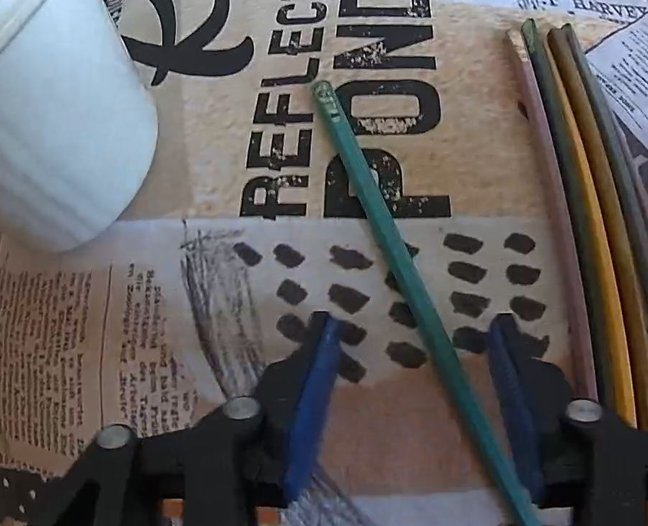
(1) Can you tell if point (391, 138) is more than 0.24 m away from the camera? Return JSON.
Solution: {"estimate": false}
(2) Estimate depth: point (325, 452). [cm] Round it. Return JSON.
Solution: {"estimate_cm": 12}
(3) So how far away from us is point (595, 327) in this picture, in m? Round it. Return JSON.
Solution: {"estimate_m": 0.12}
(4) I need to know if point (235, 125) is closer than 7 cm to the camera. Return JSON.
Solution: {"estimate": false}
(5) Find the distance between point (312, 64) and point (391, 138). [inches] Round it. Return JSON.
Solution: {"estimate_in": 2}
